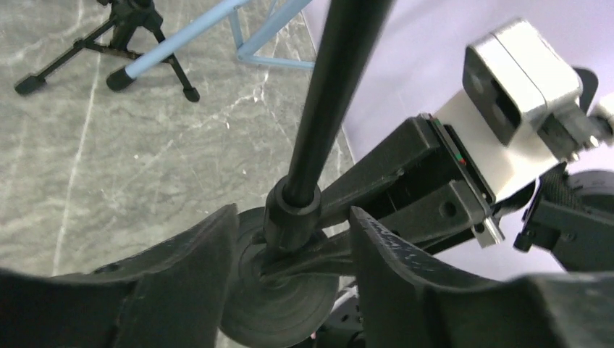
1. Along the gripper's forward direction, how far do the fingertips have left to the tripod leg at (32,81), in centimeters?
15.0
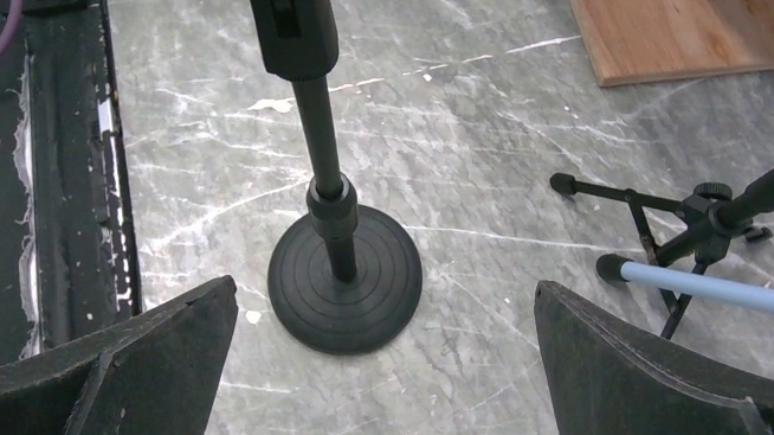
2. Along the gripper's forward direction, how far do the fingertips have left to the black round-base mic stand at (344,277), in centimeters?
11.9
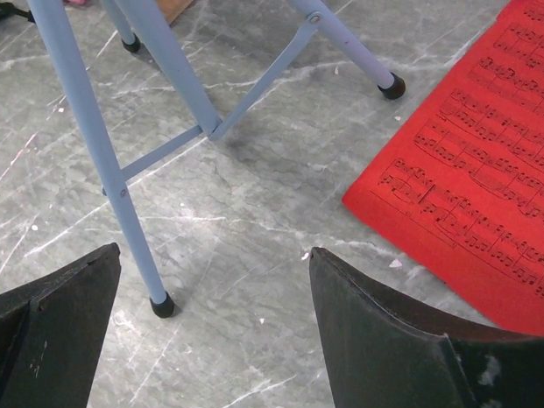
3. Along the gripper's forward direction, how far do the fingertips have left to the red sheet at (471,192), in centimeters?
13.4
